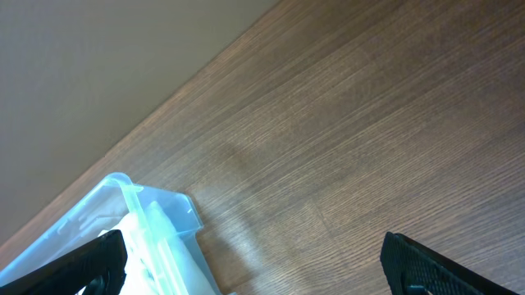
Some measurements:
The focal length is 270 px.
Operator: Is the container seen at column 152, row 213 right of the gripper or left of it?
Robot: left
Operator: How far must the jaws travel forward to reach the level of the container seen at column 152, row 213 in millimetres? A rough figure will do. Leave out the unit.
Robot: 176
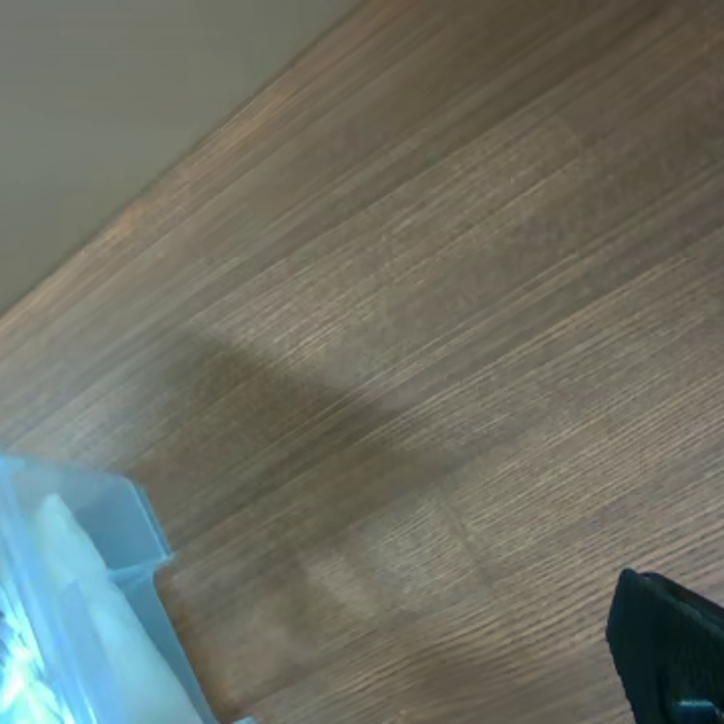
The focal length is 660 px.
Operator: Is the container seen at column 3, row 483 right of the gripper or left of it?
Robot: left
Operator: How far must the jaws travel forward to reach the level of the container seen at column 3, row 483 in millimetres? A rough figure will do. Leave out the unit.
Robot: 178
